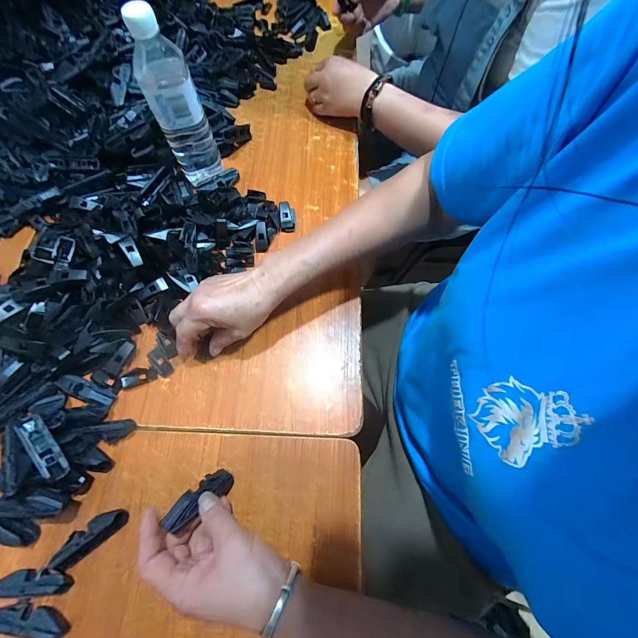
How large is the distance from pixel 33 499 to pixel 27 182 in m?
0.473

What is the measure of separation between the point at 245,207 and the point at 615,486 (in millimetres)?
490

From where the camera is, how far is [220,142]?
50.5 centimetres

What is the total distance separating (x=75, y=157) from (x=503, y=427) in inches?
25.89

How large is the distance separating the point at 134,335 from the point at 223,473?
21.8 cm

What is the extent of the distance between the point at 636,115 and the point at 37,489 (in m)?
0.543

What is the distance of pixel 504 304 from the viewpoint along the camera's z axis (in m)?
0.222

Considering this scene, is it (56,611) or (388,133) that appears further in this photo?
(388,133)

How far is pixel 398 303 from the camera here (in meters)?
0.507

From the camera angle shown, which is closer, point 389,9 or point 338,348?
point 338,348

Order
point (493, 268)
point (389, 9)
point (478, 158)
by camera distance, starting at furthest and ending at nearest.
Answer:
point (389, 9)
point (478, 158)
point (493, 268)

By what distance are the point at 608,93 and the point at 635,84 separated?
1.2 cm

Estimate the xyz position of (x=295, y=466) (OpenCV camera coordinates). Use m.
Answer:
(-0.027, 0.164, 0.339)

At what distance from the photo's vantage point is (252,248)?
45.1 centimetres

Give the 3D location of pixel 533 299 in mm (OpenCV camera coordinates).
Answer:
(142, -13, 205)

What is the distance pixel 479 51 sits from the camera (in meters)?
0.460

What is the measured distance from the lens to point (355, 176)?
50.2 centimetres

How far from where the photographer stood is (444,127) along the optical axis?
18.80 inches

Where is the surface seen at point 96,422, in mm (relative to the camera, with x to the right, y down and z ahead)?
(-253, 118, 343)

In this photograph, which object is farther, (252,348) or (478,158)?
(252,348)

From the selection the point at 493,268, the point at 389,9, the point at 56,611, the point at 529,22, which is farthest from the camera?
the point at 389,9

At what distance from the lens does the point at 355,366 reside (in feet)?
1.244

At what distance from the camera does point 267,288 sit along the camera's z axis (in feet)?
1.074
